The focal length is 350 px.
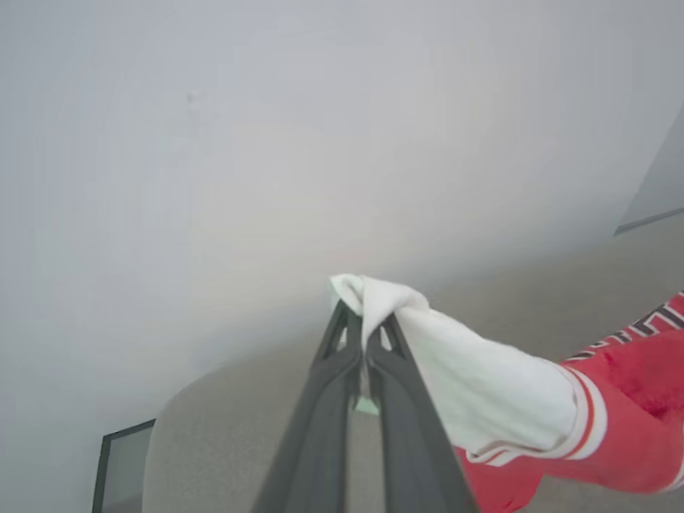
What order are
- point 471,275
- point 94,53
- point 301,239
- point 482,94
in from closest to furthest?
point 94,53, point 482,94, point 301,239, point 471,275

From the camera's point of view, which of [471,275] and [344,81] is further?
[471,275]

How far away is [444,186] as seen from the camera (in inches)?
20.72

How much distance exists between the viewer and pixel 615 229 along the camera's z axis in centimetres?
68.7

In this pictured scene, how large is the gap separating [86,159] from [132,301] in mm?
190

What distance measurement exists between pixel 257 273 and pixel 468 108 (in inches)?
15.24

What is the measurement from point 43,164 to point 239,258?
0.251 metres

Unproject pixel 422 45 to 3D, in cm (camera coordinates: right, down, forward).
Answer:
(9.1, -23.9, 37.9)

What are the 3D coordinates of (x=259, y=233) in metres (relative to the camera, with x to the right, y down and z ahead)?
(-0.120, -0.034, 0.517)

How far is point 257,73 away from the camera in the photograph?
14.70 inches

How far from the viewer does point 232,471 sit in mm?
431

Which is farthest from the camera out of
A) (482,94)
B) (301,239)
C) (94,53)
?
(301,239)

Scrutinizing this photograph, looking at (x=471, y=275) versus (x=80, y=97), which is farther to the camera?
(x=471, y=275)

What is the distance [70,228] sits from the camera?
1.475 feet

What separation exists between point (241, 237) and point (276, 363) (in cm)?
19.0

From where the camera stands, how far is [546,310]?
528 mm

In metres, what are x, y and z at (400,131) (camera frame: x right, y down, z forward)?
(0.076, -0.165, 0.450)

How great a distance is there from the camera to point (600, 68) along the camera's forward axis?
429mm

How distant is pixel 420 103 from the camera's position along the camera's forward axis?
42.8 cm

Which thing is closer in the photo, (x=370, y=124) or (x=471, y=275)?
(x=370, y=124)

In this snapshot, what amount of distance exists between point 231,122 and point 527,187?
46.6cm

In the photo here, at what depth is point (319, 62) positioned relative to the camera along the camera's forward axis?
0.376 meters

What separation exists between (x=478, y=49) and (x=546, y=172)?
25.6cm
